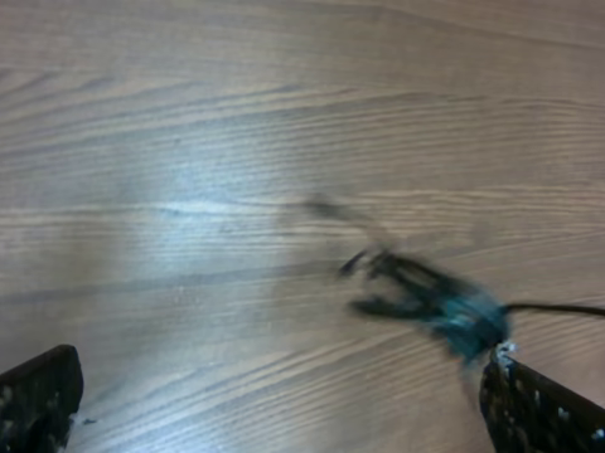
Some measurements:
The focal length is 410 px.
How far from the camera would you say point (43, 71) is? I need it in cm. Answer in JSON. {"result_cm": 35.4}
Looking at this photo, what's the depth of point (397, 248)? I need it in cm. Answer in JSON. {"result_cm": 48.6}
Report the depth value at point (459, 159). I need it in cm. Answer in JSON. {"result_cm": 52.4}
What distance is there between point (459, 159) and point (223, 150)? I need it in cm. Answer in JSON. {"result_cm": 29.9}
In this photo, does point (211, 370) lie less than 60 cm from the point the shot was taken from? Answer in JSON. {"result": true}
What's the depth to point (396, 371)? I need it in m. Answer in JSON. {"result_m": 0.481}
